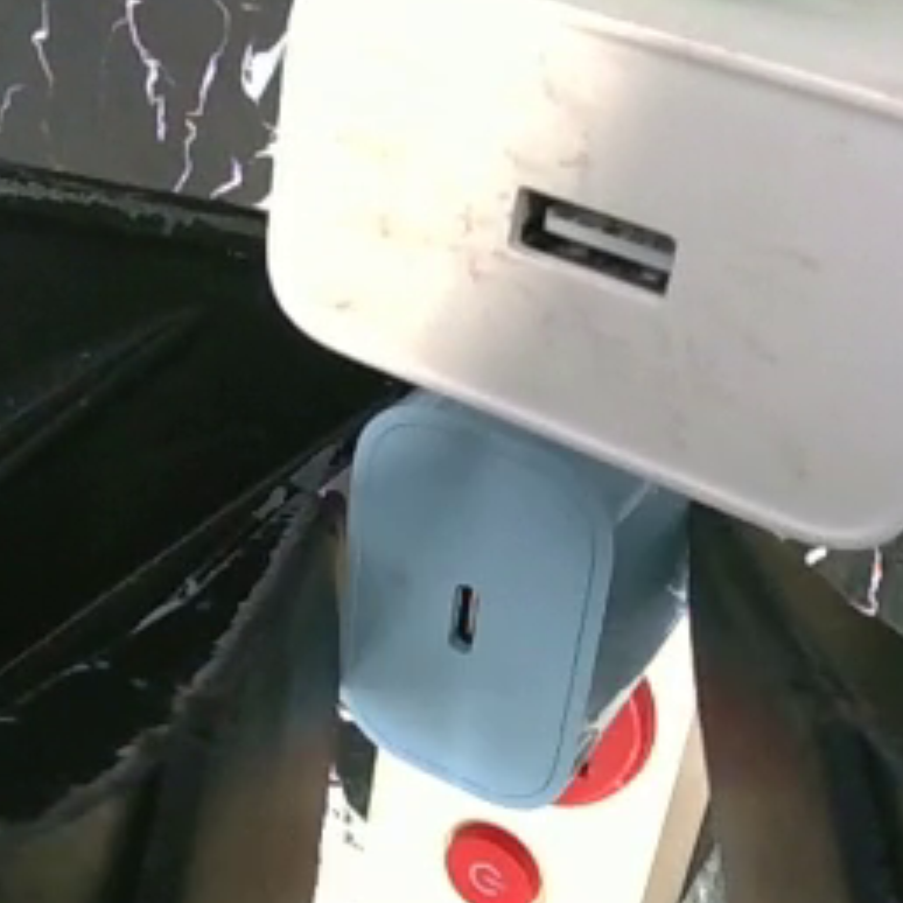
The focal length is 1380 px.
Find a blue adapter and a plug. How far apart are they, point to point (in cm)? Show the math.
Blue adapter: pixel (491, 593), depth: about 12.9 cm
Plug: pixel (677, 218), depth: about 9.2 cm
Difference across the image: about 3.4 cm
Depth difference = 12.9 - 9.2 = 3.7 cm
Total distance = sqrt(difference across the image^2 + depth difference^2) = sqrt(3.4^2 + 3.7^2) = 5.0 cm
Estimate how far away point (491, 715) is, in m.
0.13
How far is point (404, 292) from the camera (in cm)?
10.5
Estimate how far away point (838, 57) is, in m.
0.09
